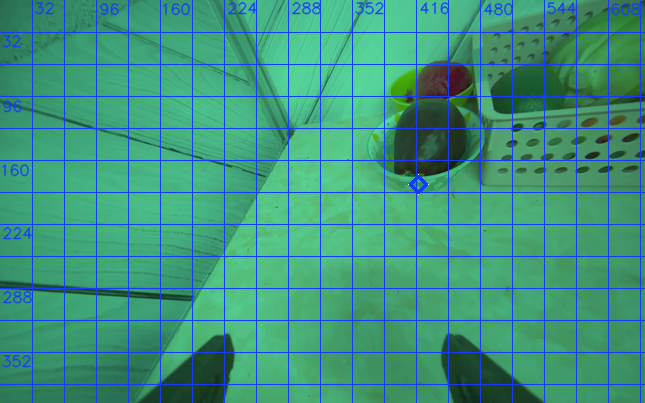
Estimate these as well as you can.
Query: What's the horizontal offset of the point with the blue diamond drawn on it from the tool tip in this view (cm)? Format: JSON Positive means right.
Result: {"right_cm": 9.3}
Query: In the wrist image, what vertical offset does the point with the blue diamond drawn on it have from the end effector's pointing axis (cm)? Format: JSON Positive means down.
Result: {"down_cm": -0.4}
